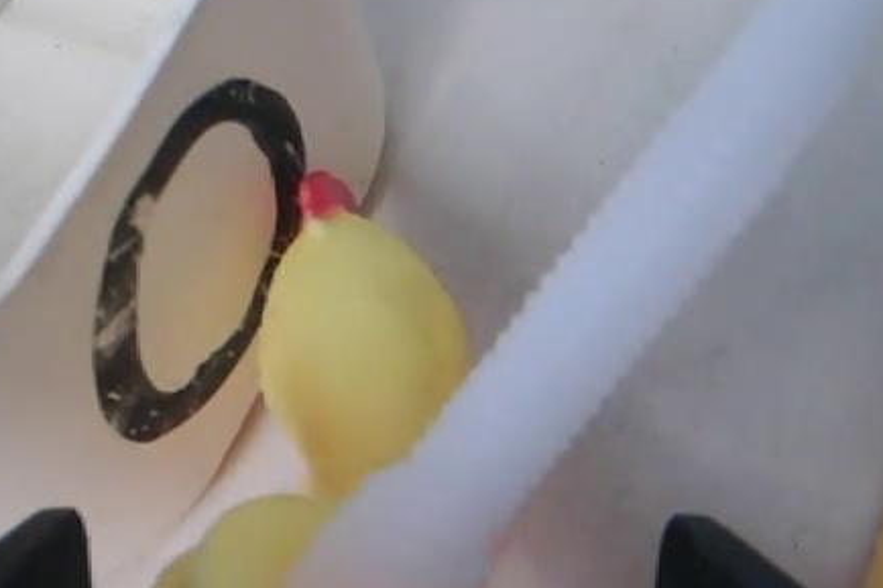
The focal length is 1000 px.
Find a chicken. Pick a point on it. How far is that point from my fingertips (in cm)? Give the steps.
Where the fingertips would meet: at (379, 580), depth ≈ 12.0 cm
Chicken: at (365, 355), depth ≈ 16.7 cm
Forward = object depth - fingertip depth = 16.7 - 12.0 = 4.7 cm
Right of the fingertips ≈ -0.2 cm
Down from the fingertips ≈ -2.5 cm
Distance = √(forward² + right² + down²) = √(4.7² + (-0.2)² + (-2.5)²) = 5.3 cm
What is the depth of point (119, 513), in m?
0.187
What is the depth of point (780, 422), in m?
0.191
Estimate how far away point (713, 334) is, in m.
0.202
